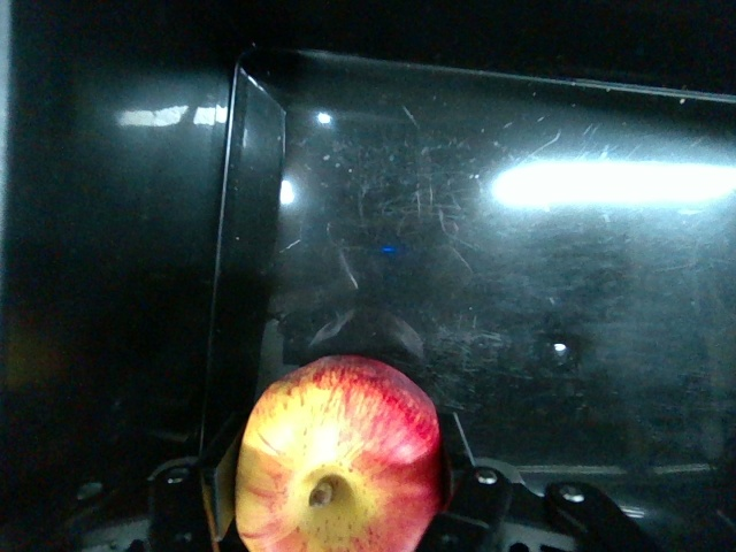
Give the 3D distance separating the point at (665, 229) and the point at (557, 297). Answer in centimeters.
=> 5.0cm.
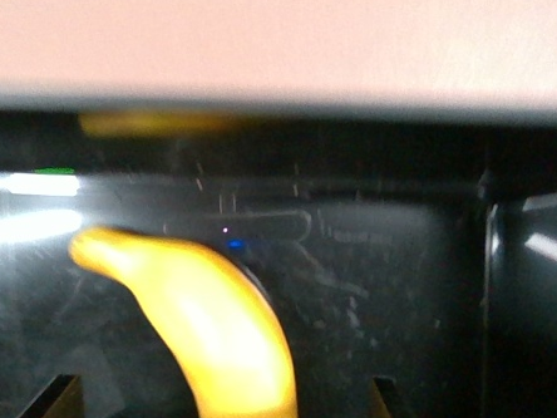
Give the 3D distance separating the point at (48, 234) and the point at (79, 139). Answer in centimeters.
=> 6.3cm.
